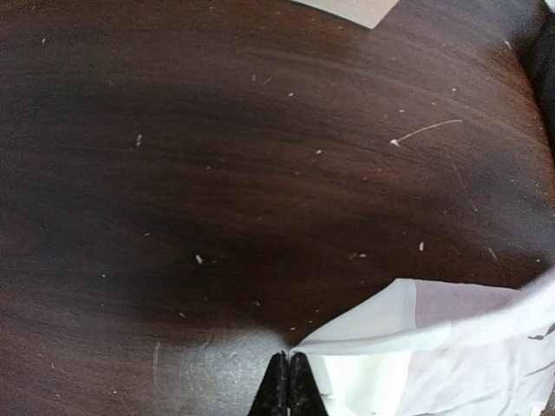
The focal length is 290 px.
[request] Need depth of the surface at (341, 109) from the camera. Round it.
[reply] ~13 centimetres
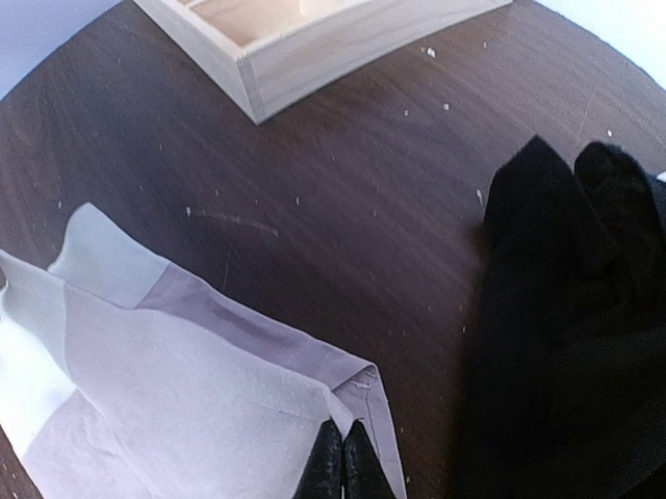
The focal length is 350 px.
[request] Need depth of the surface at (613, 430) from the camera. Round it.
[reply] ~9 centimetres
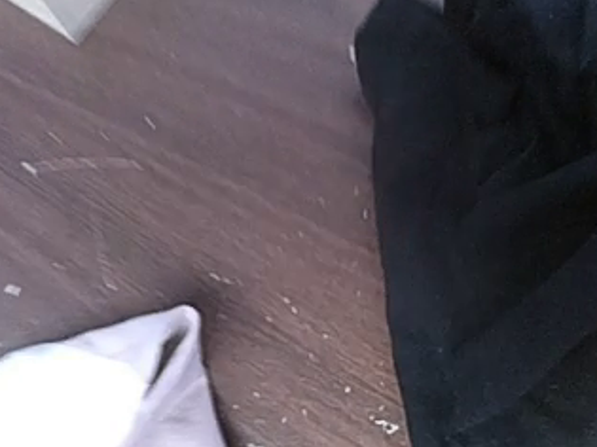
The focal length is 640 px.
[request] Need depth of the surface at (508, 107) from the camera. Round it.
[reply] ~23 centimetres
